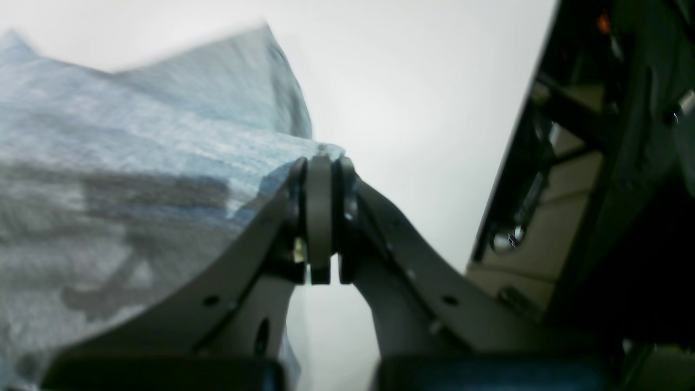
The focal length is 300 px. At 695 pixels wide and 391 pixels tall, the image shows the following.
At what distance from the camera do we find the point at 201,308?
0.183 ft

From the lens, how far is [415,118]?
27.5cm

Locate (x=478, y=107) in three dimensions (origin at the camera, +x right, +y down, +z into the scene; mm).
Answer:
(137, -93, 312)

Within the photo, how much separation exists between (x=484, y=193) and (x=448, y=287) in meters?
0.32

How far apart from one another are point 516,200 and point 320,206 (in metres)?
0.98

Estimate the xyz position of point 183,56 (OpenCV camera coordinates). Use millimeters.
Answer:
(-96, -81, 172)

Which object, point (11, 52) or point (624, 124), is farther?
point (624, 124)

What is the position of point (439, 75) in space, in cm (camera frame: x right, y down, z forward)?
(8.5, -11.2, 27.7)

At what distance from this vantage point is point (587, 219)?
1.237 ft

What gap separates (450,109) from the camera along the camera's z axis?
0.964ft

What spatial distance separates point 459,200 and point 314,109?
0.19 metres

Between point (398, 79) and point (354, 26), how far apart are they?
0.06 meters

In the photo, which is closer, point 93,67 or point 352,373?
point 93,67

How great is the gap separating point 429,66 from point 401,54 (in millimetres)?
33

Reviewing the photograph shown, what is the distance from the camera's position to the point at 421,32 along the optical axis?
0.26 metres

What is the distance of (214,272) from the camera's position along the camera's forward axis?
0.213ft

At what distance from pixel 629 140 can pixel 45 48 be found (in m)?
0.56

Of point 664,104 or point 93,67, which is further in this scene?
point 664,104

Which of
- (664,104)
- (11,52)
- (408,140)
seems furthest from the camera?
(664,104)

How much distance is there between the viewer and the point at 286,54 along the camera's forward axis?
205 mm

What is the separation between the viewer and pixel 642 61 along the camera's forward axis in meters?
0.39

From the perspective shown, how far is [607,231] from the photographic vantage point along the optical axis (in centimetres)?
37.2

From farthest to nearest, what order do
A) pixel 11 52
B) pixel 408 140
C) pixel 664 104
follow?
1. pixel 664 104
2. pixel 408 140
3. pixel 11 52
